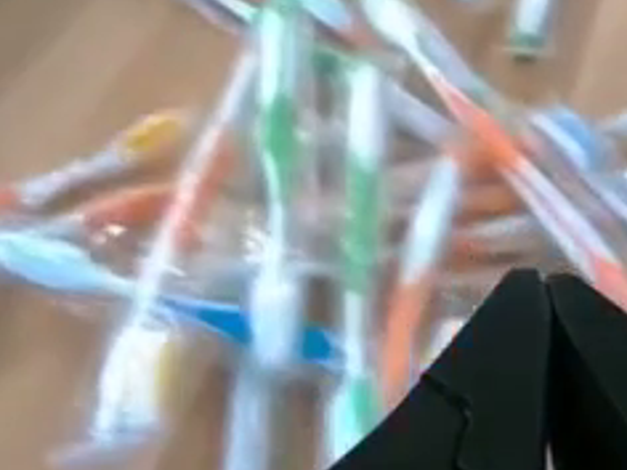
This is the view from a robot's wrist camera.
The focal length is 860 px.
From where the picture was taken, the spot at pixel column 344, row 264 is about 11 in away.
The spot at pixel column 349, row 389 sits 10 in from the camera.
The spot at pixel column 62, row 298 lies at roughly 12 in from the camera.
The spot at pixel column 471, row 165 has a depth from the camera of 13 in.
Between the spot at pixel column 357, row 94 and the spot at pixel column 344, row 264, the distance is 3 in.
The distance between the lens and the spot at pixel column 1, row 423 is 11 in.
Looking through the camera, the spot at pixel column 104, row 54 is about 14 in away.
